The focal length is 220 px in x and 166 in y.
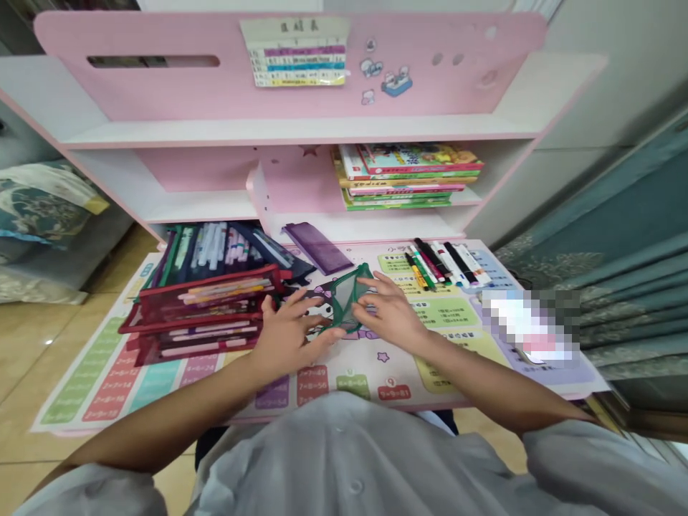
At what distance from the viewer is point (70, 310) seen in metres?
0.982

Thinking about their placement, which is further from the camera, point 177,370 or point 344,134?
point 344,134

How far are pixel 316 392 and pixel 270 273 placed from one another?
25.6cm

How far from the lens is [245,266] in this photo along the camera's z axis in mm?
436

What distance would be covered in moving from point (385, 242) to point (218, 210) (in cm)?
40.5

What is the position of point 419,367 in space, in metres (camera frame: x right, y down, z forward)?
(0.117, 0.230, 0.366)

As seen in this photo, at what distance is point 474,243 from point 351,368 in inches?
18.79

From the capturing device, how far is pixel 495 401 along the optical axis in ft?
0.934

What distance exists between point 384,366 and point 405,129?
1.815ft

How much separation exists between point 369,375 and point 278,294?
226mm

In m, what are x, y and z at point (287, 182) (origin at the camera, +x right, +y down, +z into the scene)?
(-0.140, -0.249, 0.537)

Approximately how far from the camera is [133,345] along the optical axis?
335mm

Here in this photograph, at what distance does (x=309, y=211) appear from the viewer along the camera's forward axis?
0.616 m

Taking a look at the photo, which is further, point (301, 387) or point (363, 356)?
point (363, 356)

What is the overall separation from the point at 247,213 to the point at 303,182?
0.581ft

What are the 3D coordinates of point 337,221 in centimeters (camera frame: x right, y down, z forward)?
(-1.9, -13.0, 60.2)

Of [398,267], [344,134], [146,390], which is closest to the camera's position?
[146,390]

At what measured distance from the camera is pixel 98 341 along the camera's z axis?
0.337 meters

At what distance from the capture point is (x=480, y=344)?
0.405 metres

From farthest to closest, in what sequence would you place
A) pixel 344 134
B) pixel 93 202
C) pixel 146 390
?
pixel 93 202 > pixel 344 134 > pixel 146 390

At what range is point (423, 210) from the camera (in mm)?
651

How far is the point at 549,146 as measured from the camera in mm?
810
